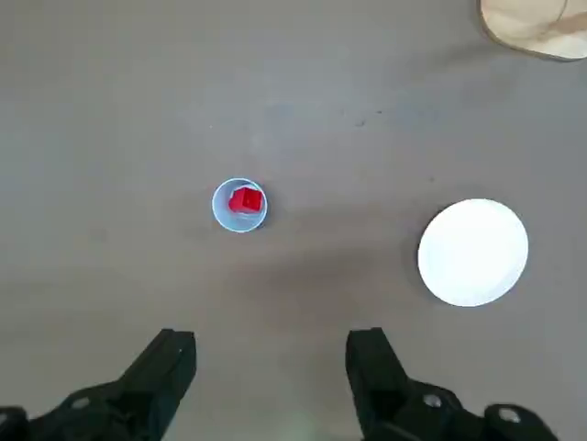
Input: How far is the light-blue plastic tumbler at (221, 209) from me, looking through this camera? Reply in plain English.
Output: The light-blue plastic tumbler at (221, 209) is at a depth of 530 mm.
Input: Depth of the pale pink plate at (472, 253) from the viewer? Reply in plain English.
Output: The pale pink plate at (472, 253) is at a depth of 589 mm.
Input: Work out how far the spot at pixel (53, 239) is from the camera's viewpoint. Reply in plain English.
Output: The camera is separated from the spot at pixel (53, 239) by 586 mm.
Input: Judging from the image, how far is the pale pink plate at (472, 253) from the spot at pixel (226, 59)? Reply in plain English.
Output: The straight-line distance between the pale pink plate at (472, 253) and the spot at pixel (226, 59) is 502 mm.
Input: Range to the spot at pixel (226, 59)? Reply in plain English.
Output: Seen from the camera, the spot at pixel (226, 59) lies at a depth of 535 mm.
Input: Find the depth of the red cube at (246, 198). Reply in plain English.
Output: The depth of the red cube at (246, 198) is 537 mm.
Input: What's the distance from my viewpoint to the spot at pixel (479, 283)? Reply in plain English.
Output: From where the picture was taken, the spot at pixel (479, 283) is about 598 mm away.
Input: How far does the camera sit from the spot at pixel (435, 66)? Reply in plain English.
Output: The spot at pixel (435, 66) is at a depth of 541 mm.
